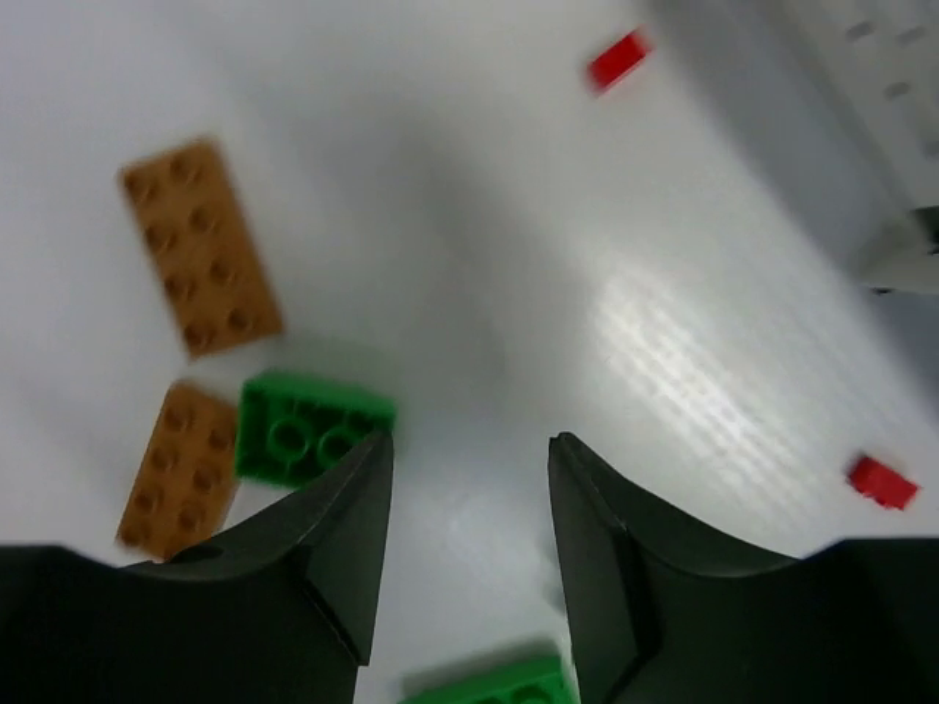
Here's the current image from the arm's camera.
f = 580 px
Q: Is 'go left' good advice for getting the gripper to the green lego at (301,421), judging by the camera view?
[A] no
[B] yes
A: B
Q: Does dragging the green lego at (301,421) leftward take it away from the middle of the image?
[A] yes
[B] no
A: A
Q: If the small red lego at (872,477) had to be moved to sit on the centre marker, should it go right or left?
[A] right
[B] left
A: B
